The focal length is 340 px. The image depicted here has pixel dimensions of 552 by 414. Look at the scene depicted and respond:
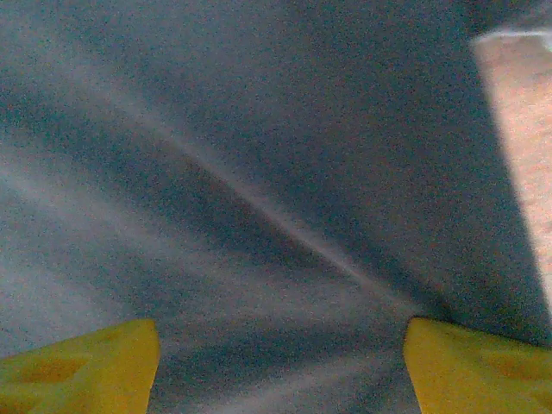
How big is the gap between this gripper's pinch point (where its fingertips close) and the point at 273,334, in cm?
0.3

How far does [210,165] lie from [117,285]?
0.151 ft

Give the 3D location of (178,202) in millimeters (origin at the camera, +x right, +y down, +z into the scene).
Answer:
(-27, -2, 94)

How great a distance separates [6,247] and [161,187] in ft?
0.182

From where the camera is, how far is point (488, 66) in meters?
0.077

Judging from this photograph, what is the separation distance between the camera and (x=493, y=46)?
76mm

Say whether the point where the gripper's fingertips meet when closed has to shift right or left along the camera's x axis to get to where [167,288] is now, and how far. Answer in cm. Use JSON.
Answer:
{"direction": "left", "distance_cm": 3.3}

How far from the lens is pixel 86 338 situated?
7.8 cm

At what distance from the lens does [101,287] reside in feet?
0.331

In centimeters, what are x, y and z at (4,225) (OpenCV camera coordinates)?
(-8.3, 0.5, 10.2)

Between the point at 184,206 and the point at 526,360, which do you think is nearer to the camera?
the point at 526,360

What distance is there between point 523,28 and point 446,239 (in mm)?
50

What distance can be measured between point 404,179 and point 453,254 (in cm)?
2.2

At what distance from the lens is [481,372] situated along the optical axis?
62 millimetres

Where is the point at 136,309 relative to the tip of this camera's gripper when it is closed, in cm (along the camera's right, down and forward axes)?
(-4.3, -0.5, 0.7)

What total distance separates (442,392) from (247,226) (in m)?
0.060

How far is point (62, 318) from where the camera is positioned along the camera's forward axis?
0.343 feet

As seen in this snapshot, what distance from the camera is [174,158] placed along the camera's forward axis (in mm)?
93

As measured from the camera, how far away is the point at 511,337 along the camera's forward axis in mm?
81

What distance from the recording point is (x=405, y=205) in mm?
85

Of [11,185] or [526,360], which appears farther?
[11,185]

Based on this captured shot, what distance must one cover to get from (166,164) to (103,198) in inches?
0.85

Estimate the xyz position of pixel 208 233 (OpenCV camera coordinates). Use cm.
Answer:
(-1.9, 0.6, 9.3)
